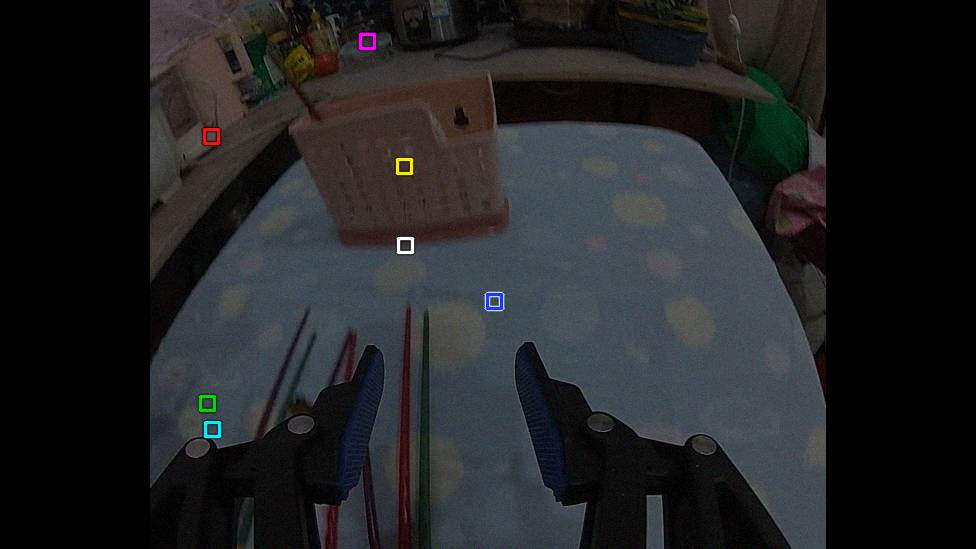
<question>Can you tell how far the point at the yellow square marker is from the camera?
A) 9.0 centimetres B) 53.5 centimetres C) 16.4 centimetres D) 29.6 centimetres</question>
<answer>D</answer>
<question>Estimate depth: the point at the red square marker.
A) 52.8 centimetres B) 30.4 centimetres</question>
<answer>A</answer>
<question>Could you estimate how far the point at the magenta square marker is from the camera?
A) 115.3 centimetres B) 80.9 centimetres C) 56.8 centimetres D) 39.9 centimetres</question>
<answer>B</answer>
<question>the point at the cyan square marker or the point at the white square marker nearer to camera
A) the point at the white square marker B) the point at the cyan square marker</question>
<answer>B</answer>
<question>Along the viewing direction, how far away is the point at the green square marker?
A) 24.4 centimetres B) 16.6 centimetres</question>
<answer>A</answer>
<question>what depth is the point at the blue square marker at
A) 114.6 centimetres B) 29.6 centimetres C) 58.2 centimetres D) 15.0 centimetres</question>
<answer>B</answer>
